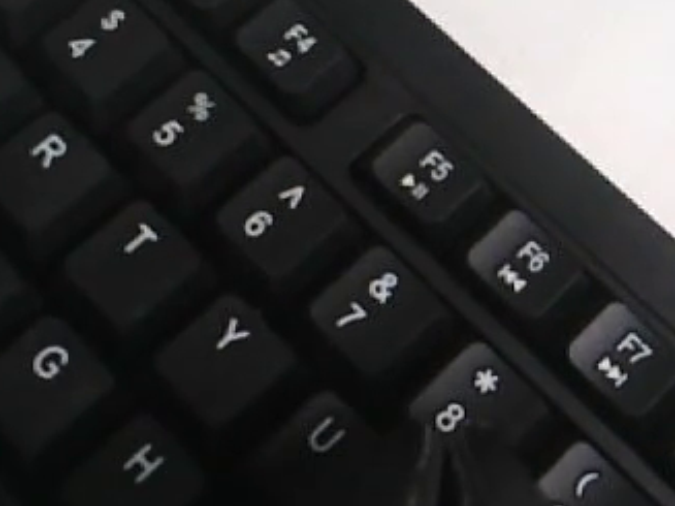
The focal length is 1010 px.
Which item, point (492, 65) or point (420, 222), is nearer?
point (420, 222)

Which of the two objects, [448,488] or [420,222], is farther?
[420,222]

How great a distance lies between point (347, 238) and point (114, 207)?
33mm

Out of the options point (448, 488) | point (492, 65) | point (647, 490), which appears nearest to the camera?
point (448, 488)

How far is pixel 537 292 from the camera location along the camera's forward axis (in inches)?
5.38

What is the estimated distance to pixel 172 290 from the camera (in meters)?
0.141

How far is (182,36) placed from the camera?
155mm

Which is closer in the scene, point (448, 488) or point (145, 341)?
point (448, 488)

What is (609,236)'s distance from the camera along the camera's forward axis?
0.464 feet

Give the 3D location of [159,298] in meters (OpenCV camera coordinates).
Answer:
(-0.024, 0.006, 0.140)

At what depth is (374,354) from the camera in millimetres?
136

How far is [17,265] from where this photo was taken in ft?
0.476

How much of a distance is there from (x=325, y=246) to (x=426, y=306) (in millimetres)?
16

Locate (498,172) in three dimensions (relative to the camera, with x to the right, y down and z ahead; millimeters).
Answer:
(23, -12, 145)

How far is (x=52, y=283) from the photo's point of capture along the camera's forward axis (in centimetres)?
14.4

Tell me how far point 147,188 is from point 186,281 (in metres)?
0.016

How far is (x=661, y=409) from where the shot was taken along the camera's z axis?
13.1 cm

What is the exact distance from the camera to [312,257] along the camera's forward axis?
0.141 meters

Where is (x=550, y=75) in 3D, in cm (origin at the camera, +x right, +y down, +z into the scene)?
(3.7, -3.1, 17.4)

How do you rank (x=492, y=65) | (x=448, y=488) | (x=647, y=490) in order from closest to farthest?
(x=448, y=488), (x=647, y=490), (x=492, y=65)

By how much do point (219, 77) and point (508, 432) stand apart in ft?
0.219

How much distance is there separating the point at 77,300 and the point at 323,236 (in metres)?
0.034

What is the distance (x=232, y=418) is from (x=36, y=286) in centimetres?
3.4
